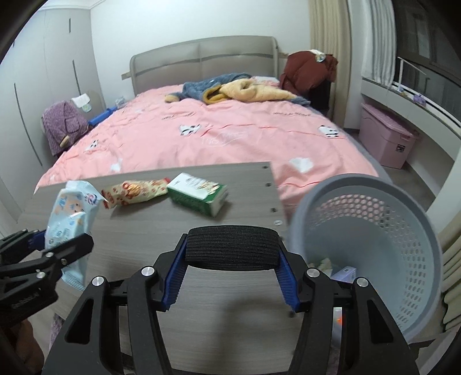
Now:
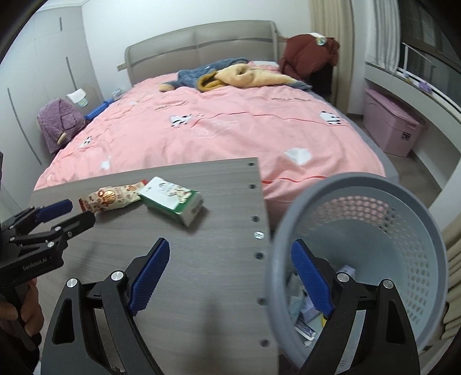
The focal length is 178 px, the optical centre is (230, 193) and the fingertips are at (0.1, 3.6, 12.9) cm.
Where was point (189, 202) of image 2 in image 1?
[217, 194]
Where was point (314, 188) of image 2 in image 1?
[317, 185]
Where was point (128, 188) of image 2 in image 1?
[152, 183]
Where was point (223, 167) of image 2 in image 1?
[239, 169]
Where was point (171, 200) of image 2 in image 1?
[200, 192]
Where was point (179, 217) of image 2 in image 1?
[208, 207]
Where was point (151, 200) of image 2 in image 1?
[179, 193]
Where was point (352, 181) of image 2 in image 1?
[350, 180]
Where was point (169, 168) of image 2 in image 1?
[188, 168]
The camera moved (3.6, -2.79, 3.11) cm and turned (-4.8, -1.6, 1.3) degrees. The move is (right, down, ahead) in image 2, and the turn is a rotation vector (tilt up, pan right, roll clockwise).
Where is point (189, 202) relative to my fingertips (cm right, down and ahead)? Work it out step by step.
Match in image 1: (217, 194)
Lens distortion: small
Corrected for the turn = (217, 194) rotated by (4.8, 1.6, -1.3) degrees = (222, 179)
Disparity in x = 222 − 189 = 33 px
Pixels from centre = 222 − 230 = -8 px
Depth = (focal length × move right − pixels from centre × move ahead) / disparity = (178 × 3.6 − (-8) × 3.11) / 33 = (640.8 − (-24.88)) / 33 = 665.68 / 33 = 20.2 cm
Right of the camera ≈ -4.8 cm
Down from the camera ≈ 1.1 cm
From the fingertips = (right, down, depth) − fingertips = (-4.8, 1.1, 20.2) − (0.1, 3.6, 12.9) = (-4.9, -2.5, 7.3) cm
Is that point where the fingertips would close? no
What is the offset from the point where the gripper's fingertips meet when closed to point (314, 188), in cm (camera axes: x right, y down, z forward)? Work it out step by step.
Match in image 1: (317, 185)
Lens distortion: too large to triangulate
Depth ≈ 19.1 cm
Right of the camera ≈ 9.8 cm
Down from the camera ≈ -0.5 cm
From the fingertips = (right, down, depth) − fingertips = (9.8, -0.5, 19.1) − (0.1, 3.6, 12.9) = (9.7, -4.1, 6.2) cm
Is that point where the fingertips would close? no
